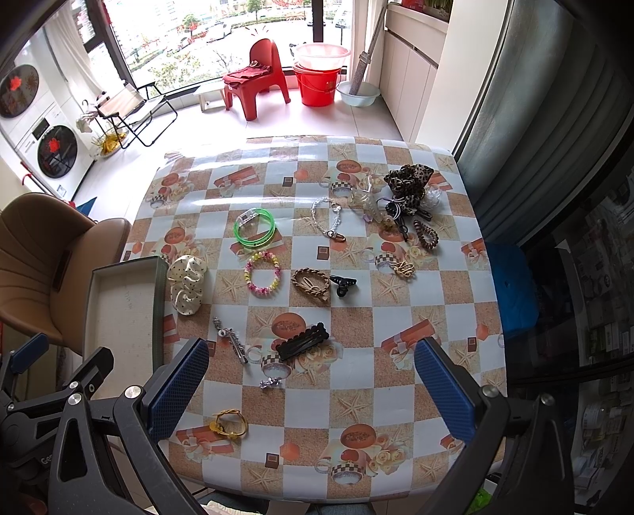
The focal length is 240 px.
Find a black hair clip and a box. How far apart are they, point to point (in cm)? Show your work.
Black hair clip: pixel (313, 335), depth ≈ 35.5 cm
Box: pixel (126, 294), depth ≈ 38.8 cm
Difference in the image plane ≈ 37.9 cm
Depth difference = 38.8 − 35.5 = 3.3 cm
Distance = √(difference in the image plane² + depth difference²) = √(37.9² + 3.3²) = 38.0 cm
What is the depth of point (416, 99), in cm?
90.9
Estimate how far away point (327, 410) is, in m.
0.32
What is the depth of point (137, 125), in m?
1.32
